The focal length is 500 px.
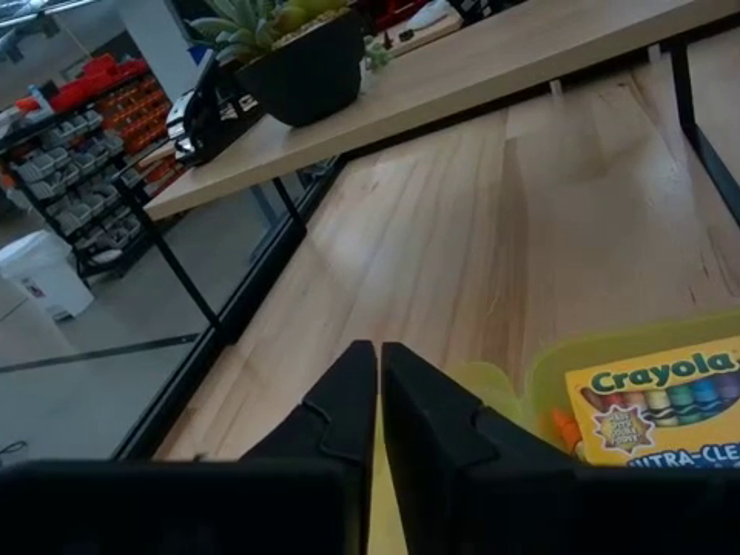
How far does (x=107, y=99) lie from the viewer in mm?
3268

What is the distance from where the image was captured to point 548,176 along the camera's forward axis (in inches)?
18.73

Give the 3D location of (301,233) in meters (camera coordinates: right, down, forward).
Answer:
(-0.085, -0.054, 0.608)

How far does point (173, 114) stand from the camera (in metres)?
0.417

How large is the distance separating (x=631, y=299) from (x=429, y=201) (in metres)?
0.269

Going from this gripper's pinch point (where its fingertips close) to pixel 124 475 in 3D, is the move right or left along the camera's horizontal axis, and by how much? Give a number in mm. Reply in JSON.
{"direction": "left", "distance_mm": 20}

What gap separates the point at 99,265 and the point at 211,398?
10.981ft

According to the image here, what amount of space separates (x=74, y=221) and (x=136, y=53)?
139.3 cm

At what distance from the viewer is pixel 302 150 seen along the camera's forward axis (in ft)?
1.066

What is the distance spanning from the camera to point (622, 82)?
1.906 feet

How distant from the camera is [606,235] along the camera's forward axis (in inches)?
14.42

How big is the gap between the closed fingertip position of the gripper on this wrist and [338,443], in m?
0.048

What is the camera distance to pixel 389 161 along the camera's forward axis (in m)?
0.697

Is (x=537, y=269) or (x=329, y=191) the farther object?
(x=329, y=191)

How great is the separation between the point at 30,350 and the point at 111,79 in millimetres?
1845

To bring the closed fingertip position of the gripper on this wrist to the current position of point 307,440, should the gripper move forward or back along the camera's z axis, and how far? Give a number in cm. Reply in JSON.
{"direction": "back", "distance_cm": 4.7}

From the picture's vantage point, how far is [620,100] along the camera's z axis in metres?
0.545

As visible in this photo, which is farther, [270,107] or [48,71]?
[48,71]

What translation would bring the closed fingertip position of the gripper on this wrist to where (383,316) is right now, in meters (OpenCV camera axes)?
(0.006, 0.011, 0.285)

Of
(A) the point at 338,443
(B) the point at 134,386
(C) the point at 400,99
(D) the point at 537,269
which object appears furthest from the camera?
(B) the point at 134,386

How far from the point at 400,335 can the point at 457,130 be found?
0.412 m

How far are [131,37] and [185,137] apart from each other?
3.864 metres

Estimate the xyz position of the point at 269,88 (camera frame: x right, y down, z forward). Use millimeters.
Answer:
(-72, -134, 352)

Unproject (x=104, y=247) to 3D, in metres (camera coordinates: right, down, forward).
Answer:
(-1.819, -0.205, 3.291)

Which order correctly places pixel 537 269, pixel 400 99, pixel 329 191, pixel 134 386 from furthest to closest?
pixel 134 386, pixel 329 191, pixel 537 269, pixel 400 99

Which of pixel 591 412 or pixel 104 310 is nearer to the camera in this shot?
pixel 591 412

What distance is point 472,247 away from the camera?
0.427 meters
